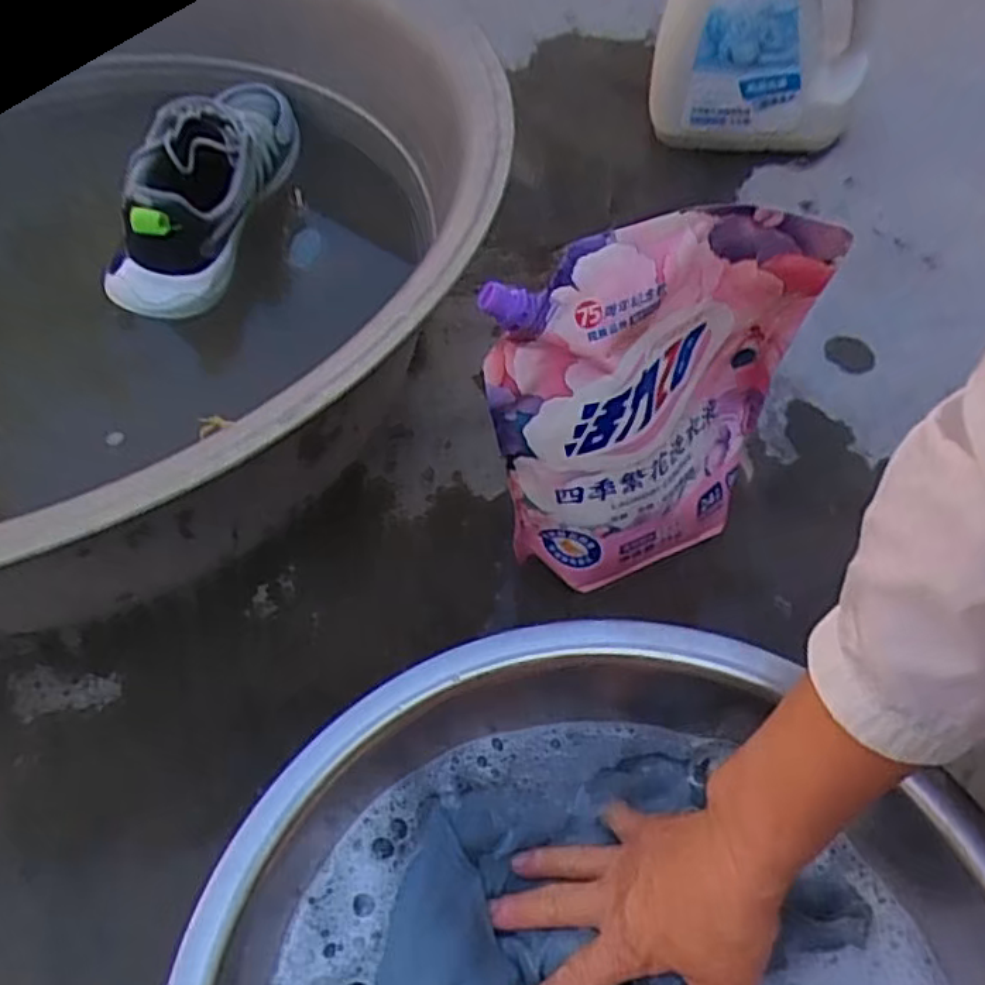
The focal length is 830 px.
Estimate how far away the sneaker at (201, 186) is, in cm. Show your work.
Edges: (259, 81), (131, 313)
Real size across the view ≈ 23.2 cm
Size in the image = sqrt((259 - 131)^2 + (313 - 81)^2) = 265 px
Distance = focal length * real size / size in the image = 830 * 23.2 / 265 = 72.7 cm
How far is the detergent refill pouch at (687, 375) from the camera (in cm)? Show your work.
Edges: (660, 214), (660, 560)
Real size across the view ≈ 22.0 cm
Size in the image = 560 - 214 = 346 px
Distance = focal length * real size / size in the image = 830 * 22.0 / 346 = 52.8 cm
